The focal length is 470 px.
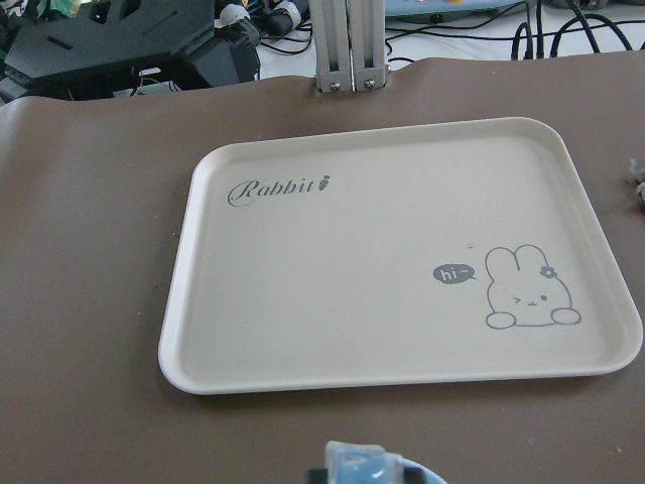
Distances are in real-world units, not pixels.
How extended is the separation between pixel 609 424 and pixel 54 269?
0.404m

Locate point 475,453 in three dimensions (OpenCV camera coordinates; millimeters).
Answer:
(86, 121, 265)

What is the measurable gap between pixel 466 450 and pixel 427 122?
27.4cm

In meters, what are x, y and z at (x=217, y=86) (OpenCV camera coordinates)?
(-0.122, -0.177, 0.535)

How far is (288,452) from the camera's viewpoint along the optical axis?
0.910 ft

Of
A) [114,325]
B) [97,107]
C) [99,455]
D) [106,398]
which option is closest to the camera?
[99,455]

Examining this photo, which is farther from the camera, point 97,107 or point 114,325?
point 97,107

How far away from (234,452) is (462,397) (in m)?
0.142

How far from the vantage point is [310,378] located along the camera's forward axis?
299mm

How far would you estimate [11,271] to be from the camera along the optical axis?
1.246ft

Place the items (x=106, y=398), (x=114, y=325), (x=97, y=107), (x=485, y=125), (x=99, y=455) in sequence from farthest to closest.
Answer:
(x=97, y=107)
(x=485, y=125)
(x=114, y=325)
(x=106, y=398)
(x=99, y=455)

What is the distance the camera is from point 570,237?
0.335 meters

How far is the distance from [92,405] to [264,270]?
0.477ft

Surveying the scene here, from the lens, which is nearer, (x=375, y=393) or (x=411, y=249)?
(x=375, y=393)

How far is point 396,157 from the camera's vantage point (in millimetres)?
401

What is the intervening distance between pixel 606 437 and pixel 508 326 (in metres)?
0.080

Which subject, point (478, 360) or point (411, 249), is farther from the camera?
point (411, 249)

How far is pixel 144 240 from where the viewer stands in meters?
0.383

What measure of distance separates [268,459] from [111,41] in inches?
18.83

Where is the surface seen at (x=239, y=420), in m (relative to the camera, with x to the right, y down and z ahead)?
(-0.053, 0.113, 0.291)

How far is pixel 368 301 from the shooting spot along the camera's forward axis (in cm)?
32.6

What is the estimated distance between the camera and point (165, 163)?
43.1cm

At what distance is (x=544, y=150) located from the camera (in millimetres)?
382
